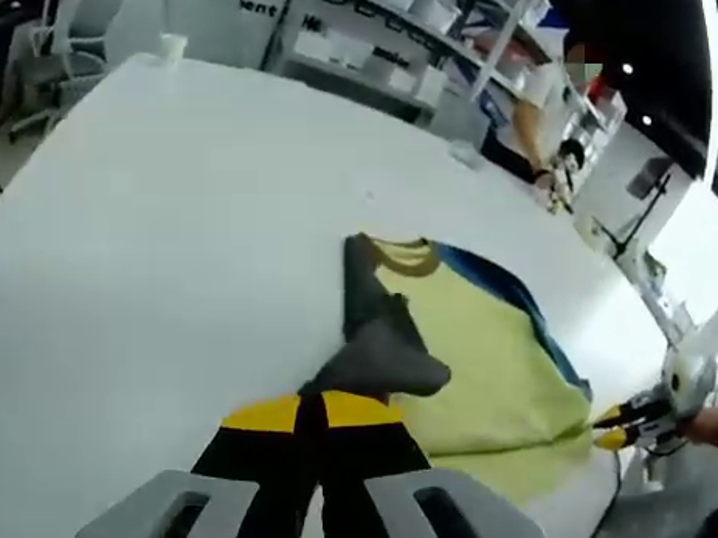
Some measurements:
- more remote of the surface at 448,206 and the surface at 78,211: the surface at 448,206
- lens-to-surface at 65,368 distance: 14 centimeters
- distance camera to the surface at 283,211: 37 centimeters
- the surface at 504,355 camera depth: 36 centimeters
- nearest to cam (the surface at 483,476|the surface at 135,160): the surface at 483,476
